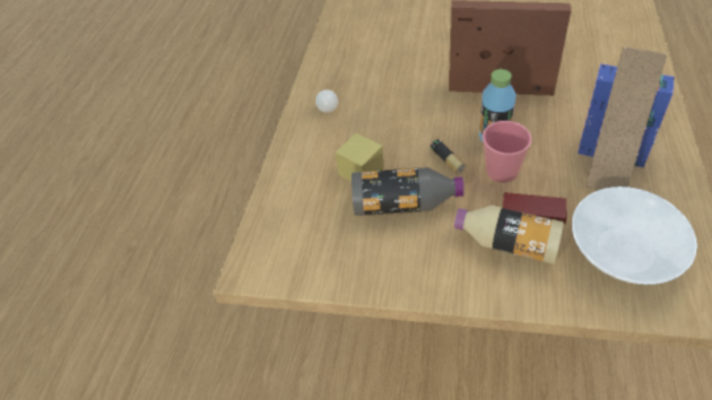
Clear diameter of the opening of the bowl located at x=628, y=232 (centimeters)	16 centimeters
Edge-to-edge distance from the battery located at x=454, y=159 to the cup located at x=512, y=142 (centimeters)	3 centimeters
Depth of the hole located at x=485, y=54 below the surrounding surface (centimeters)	1 centimeter
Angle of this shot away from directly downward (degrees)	40 deg
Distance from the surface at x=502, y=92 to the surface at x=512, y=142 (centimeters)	8 centimeters
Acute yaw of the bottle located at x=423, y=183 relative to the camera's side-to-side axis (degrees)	1 deg
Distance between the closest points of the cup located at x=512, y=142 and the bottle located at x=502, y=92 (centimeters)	2 centimeters
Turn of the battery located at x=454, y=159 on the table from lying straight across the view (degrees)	59 deg
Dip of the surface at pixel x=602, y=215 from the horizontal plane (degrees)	41 deg
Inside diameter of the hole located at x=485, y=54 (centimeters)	2 centimeters
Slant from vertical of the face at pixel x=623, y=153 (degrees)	23 deg
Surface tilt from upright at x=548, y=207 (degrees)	90 deg
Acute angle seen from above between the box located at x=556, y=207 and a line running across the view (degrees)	12 deg
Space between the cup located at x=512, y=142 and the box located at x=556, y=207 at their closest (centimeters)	3 centimeters
